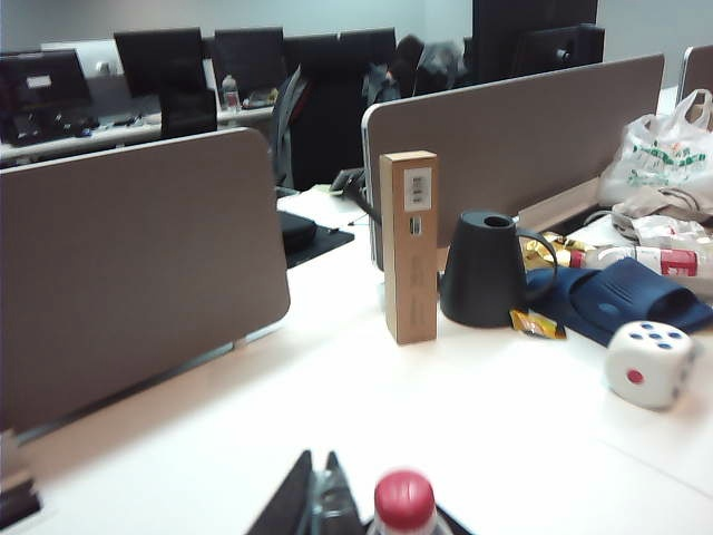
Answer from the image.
Does the brown cardboard box at (409, 173) measure less than 2.1in from side to side?
No

How far into the scene is the brown cardboard box at (409, 173), counting from the camera?
27.1in

How long is the brown cardboard box at (409, 173) at its longest point?
11.6in

Of the white die and the plastic bottle at (676, 262), which one is farther from the camera?
The plastic bottle

